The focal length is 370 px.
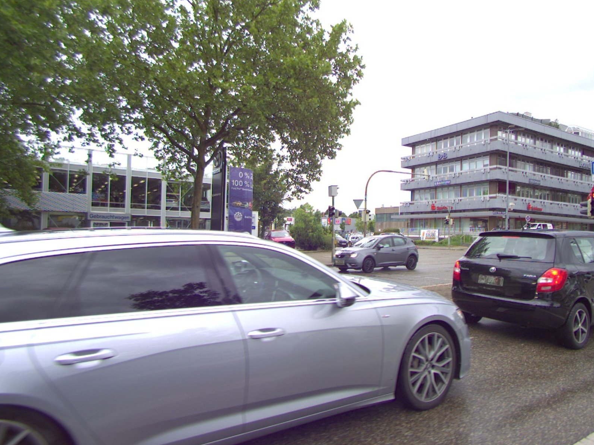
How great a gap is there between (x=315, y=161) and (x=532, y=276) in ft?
45.2

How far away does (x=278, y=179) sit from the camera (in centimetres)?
3976

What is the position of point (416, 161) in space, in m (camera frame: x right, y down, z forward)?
(20.79, -10.15, 64.23)

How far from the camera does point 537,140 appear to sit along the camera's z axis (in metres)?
58.9

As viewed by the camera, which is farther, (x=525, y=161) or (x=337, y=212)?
(x=525, y=161)

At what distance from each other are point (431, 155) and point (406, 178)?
7.85 metres

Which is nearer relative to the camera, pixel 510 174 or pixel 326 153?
pixel 326 153

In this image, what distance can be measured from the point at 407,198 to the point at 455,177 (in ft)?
32.3

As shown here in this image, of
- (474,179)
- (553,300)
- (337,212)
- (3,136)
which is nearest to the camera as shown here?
(553,300)

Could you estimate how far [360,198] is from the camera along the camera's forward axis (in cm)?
2768

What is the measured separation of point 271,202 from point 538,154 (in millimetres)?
43658

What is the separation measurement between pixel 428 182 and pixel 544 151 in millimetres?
17436

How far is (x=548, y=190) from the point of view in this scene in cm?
6026

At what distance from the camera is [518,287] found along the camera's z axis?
15.7 feet

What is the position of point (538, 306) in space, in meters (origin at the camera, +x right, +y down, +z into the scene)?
(3.02, 1.01, 4.62)

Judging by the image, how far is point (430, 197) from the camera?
2424 inches

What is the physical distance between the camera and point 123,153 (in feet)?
87.2

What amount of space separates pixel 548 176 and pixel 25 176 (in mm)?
66249

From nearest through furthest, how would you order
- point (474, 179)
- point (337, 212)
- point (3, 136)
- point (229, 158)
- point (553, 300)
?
point (553, 300) → point (3, 136) → point (337, 212) → point (229, 158) → point (474, 179)

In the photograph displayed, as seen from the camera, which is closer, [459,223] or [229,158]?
[229,158]

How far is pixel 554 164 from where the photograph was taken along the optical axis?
201 ft

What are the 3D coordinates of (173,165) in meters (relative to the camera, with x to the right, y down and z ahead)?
(-6.82, -3.04, 20.12)

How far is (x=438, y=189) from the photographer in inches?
2391
